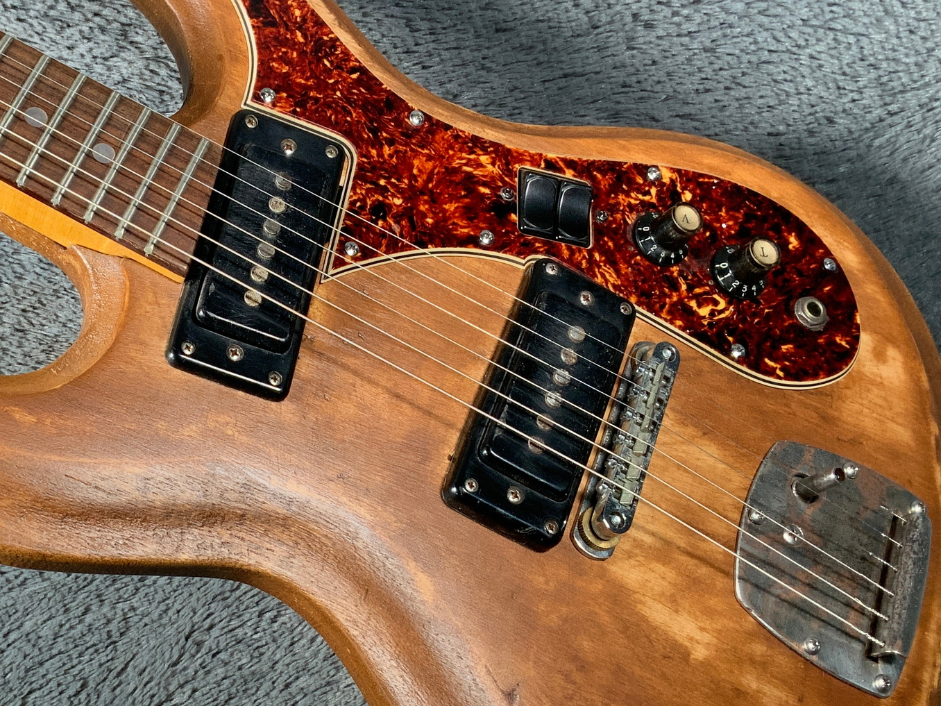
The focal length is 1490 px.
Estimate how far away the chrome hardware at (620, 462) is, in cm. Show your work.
Edges: (660, 342), (593, 557)
Actual size ≈ 8.3 cm
Size in pixels = sqrt((660 - 593)^2 + (557 - 342)^2) = 225 px
Depth = focal length * actual size / size in pixels = 1490 * 8.3 / 225 = 55.0 cm
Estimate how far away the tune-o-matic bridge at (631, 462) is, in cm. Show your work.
Edges: (660, 341), (593, 557)
Actual size ≈ 8.4 cm
Size in pixels = sqrt((660 - 593)^2 + (557 - 341)^2) = 226 px
Depth = focal length * actual size / size in pixels = 1490 * 8.4 / 226 = 55.4 cm
